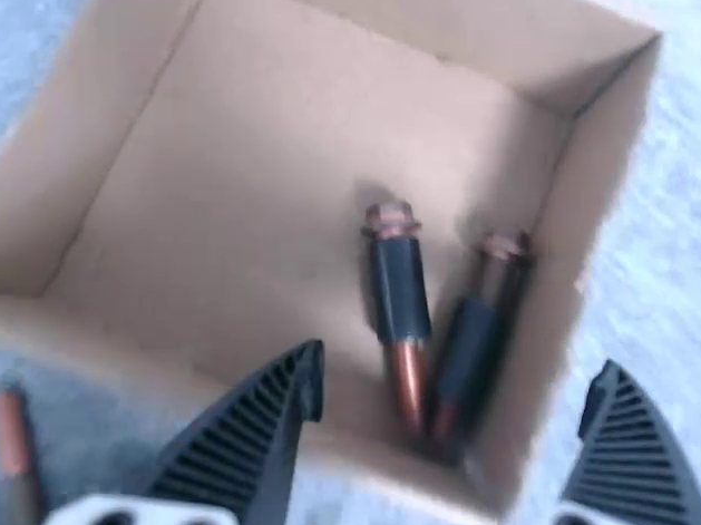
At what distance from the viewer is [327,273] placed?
17.9 cm

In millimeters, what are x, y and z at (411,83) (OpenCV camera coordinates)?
(24, -69, 192)

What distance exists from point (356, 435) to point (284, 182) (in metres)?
0.092

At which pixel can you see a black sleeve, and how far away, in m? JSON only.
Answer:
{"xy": [398, 295], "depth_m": 0.163}

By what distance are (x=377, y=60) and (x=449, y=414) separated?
0.132m

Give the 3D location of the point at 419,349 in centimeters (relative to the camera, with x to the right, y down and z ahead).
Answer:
(2.4, 3.0, 17.1)

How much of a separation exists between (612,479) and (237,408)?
0.216 feet

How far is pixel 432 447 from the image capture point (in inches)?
6.56

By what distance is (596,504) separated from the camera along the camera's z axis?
0.077 metres

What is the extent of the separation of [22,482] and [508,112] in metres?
0.209

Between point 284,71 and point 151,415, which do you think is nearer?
point 151,415

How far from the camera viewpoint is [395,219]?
0.538 feet

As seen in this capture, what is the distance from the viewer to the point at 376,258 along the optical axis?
16.6 cm

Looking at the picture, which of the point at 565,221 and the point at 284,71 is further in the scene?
the point at 284,71

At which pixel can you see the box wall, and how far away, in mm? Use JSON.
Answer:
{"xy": [576, 219], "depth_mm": 151}

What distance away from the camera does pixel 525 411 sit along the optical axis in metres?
0.134

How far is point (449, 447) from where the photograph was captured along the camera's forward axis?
16.6cm

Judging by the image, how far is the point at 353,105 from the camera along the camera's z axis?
0.190m

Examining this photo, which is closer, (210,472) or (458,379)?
(210,472)
